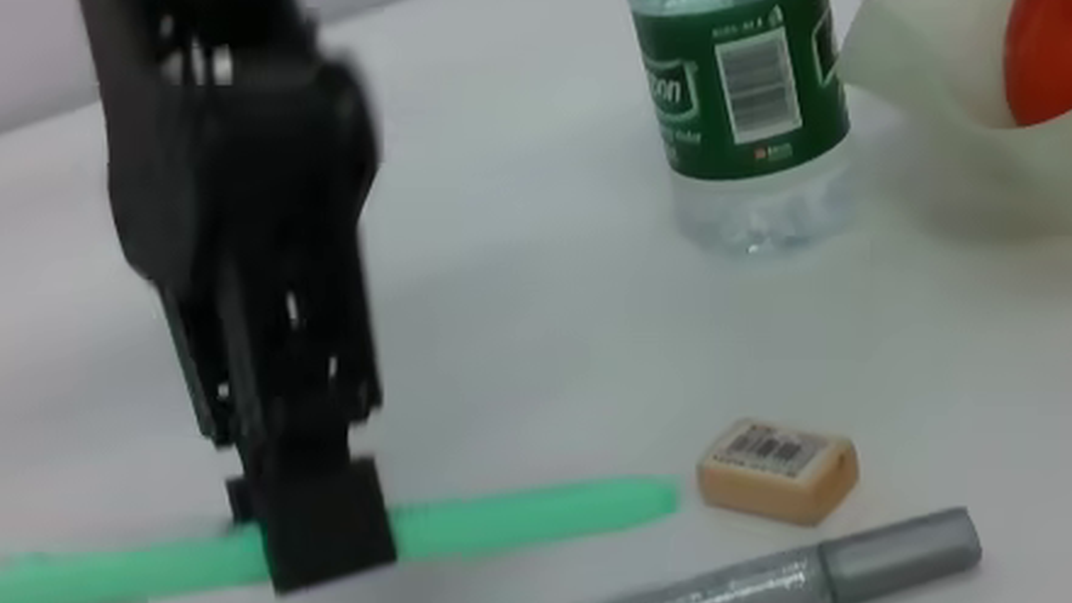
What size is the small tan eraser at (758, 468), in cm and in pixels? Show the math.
True size ~ 3.6 cm
Edge pixels: (702, 457), (853, 487)
Apparent size = sqrt((853 - 702)**2 + (487 - 457)**2) = 154 px
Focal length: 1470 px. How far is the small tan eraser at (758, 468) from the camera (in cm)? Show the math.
Depth = focal length * true size / apparent size = 1470 * 3.6 / 154 = 34.4 cm
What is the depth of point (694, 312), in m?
0.444
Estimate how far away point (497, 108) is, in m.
0.654
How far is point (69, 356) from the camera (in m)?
0.521
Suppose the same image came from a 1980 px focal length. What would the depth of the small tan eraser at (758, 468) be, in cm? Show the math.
Depth = focal length * true size / apparent size = 1980 * 3.6 / 154 = 46.3 cm
